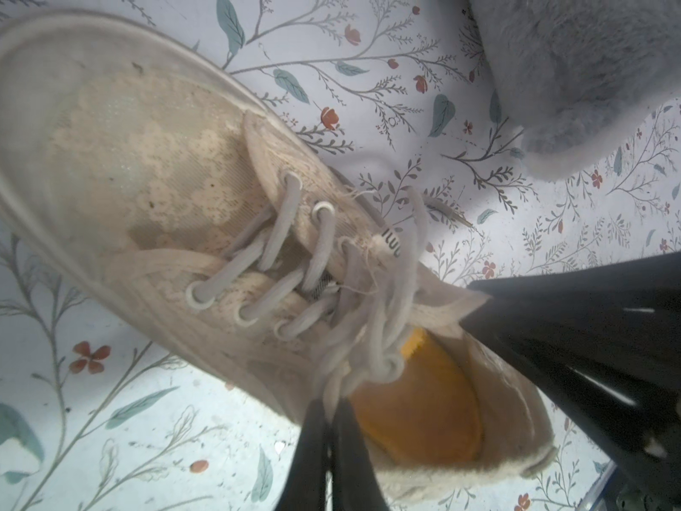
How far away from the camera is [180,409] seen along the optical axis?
0.434ft

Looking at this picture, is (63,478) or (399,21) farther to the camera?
(399,21)

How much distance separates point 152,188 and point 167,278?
0.039 metres

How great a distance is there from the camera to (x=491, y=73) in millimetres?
214

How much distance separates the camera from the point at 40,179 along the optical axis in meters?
0.098

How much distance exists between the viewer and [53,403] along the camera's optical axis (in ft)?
0.374

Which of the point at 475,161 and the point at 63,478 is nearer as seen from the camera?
the point at 63,478

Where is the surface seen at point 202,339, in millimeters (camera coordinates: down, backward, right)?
(28, -101, -49)

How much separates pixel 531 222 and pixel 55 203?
0.970ft

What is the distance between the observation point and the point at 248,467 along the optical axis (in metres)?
0.144

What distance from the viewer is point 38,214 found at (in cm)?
9.8

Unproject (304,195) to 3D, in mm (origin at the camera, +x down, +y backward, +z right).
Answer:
(-24, -121, -16)

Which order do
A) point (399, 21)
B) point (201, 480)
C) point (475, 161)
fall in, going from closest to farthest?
1. point (201, 480)
2. point (399, 21)
3. point (475, 161)

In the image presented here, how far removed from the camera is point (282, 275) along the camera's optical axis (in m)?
0.114

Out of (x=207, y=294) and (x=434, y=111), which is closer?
(x=207, y=294)

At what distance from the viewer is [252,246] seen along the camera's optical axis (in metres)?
0.111

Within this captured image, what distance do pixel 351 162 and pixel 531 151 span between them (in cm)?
11.6

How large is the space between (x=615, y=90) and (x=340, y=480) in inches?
8.43

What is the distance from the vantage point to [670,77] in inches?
5.52

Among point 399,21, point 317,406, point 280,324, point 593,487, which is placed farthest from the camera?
point 593,487

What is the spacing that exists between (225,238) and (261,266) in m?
0.022

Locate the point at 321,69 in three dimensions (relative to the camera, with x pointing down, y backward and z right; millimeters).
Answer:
(-98, -159, -11)

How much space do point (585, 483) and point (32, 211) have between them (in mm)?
457
